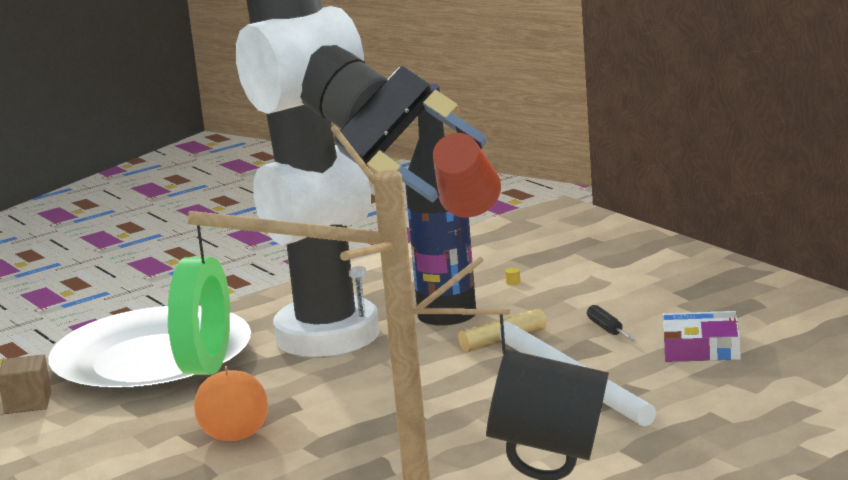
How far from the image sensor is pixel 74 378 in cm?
214.2

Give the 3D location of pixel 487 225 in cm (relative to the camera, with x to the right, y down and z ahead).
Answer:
(9.2, -2.1, 259.2)

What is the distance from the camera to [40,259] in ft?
16.565

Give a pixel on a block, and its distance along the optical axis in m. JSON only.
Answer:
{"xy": [24, 384], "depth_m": 2.095}

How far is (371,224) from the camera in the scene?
5091mm

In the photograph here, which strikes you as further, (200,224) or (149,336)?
(149,336)

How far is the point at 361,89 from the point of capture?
191.6cm

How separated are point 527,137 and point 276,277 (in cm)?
100.0

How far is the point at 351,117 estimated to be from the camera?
1.927m

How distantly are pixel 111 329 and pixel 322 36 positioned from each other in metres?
0.560

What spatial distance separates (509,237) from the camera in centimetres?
253.5

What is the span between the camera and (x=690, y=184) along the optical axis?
2542mm

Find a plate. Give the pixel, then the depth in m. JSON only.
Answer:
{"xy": [128, 350], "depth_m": 2.249}

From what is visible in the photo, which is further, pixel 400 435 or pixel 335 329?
pixel 335 329

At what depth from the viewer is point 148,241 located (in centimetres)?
511.7

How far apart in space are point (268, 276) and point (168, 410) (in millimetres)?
2690

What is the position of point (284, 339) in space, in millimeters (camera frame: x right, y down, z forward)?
(-172, 123, 2196)

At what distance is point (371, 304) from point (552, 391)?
665 mm
